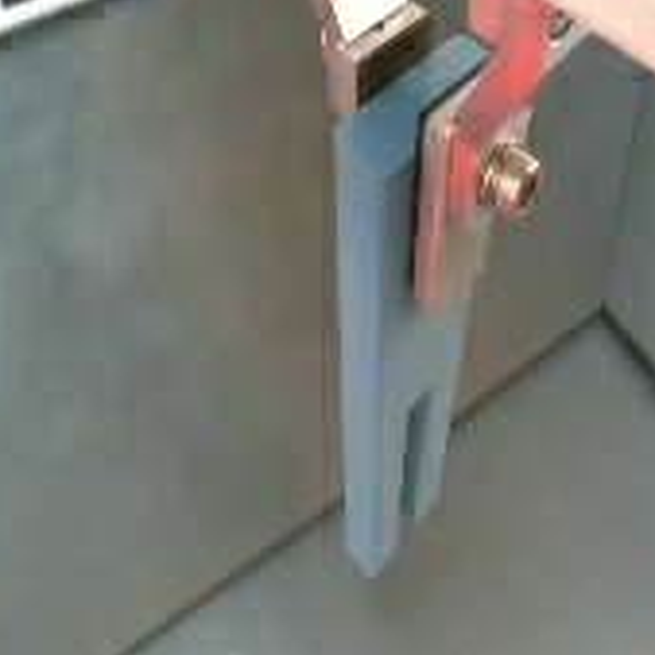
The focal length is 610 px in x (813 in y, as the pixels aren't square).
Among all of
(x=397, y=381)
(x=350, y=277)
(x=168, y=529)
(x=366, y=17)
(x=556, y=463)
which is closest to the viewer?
(x=366, y=17)

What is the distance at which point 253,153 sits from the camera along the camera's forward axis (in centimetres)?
30.2

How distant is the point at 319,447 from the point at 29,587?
14.5cm

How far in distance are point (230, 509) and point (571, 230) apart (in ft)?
0.777

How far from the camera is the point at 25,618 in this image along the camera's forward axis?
28.2 cm

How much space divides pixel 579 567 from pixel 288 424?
0.162 m

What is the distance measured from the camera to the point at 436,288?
0.468 ft

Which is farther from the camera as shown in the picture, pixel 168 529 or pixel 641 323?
pixel 641 323

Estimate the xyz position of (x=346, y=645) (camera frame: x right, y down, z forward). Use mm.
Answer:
(10, 119, 296)

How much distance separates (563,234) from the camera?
0.365 m

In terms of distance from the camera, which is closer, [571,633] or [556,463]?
[571,633]

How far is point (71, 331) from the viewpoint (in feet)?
0.922

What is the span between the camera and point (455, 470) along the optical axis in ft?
1.110

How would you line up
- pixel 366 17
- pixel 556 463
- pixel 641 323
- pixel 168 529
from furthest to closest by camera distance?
pixel 641 323 > pixel 556 463 > pixel 168 529 > pixel 366 17

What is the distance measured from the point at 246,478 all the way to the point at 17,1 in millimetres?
275

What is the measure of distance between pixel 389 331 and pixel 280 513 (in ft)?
0.594

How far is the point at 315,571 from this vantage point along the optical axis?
0.316m

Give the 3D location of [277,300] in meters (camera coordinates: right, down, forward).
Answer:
(-0.025, -0.010, 0.311)

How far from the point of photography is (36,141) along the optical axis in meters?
0.272

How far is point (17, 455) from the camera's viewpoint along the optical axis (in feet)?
0.908

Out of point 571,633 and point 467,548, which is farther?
point 467,548

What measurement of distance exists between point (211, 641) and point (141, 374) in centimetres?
10.6

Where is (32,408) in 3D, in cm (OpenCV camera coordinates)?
(-13.0, 2.7, 27.8)
